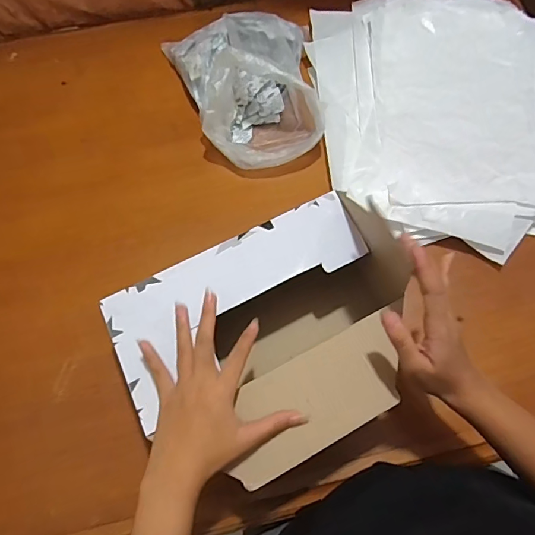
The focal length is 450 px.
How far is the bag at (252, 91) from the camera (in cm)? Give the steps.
Edges: (222, 15), (291, 161)
Real span: about 23.1 cm
Span in pixels = sqrt((291 - 222)^2 + (161 - 15)^2) = 161 px
Depth = focal length * real span / span in pixels = 450 * 23.1 / 161 = 64.6 cm
